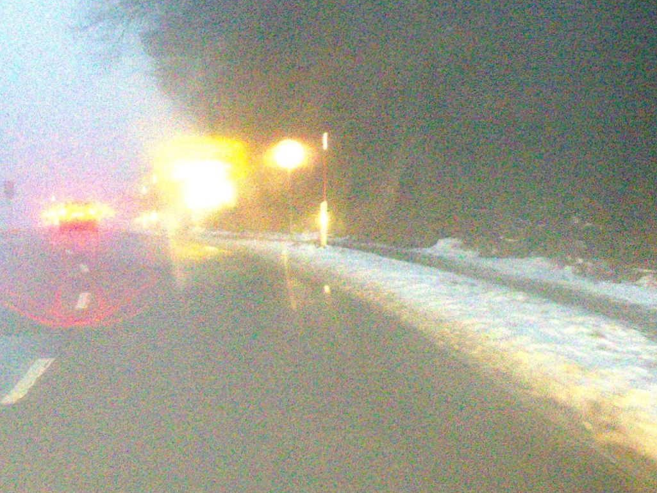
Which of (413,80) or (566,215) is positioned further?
(413,80)

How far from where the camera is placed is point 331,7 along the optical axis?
193 feet

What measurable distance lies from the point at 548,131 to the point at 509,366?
27.9 meters

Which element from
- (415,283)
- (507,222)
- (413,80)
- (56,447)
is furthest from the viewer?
(413,80)

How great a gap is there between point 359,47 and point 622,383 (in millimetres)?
44416

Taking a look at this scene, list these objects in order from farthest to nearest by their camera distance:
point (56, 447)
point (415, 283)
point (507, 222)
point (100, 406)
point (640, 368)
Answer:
point (507, 222) → point (415, 283) → point (640, 368) → point (100, 406) → point (56, 447)

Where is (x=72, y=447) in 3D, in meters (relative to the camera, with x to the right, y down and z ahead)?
(-1.52, 1.18, 12.96)

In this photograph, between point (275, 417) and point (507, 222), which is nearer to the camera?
point (275, 417)

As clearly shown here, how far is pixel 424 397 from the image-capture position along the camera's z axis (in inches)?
637

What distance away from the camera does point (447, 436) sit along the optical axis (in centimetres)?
1361

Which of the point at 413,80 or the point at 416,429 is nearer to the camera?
the point at 416,429

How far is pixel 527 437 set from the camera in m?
13.2

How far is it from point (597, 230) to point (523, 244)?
4.24 metres

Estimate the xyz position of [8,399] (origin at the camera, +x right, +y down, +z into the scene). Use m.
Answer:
(-2.31, 1.10, 15.85)

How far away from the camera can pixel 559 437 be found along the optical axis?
43.1 ft

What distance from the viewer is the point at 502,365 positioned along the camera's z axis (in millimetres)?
17969

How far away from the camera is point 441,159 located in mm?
51668

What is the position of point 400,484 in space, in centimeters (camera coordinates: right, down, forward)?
(37, 122, 1138)

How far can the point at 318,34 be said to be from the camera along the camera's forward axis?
192ft

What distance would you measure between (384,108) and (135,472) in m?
36.3

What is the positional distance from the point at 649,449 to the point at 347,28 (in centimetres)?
4683

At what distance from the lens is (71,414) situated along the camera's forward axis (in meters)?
14.7

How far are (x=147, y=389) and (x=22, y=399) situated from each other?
3.80ft
